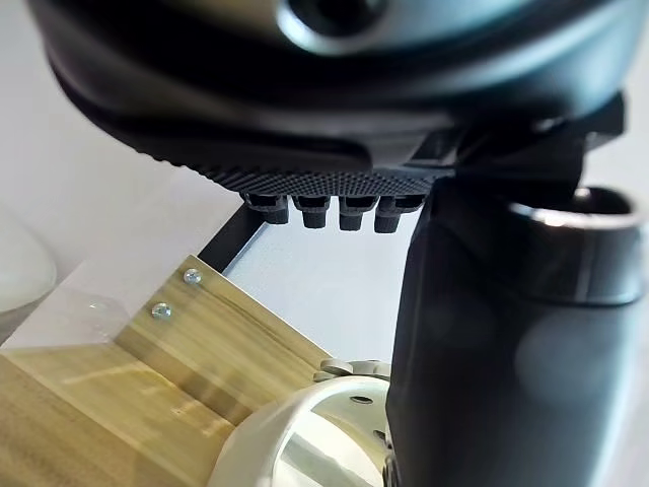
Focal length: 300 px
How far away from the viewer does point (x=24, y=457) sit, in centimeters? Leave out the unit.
9.8

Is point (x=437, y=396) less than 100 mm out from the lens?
Yes.

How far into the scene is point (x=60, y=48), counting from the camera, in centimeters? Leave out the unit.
4.4

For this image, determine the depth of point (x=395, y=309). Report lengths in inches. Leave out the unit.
11.6

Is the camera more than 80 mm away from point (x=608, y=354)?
No.

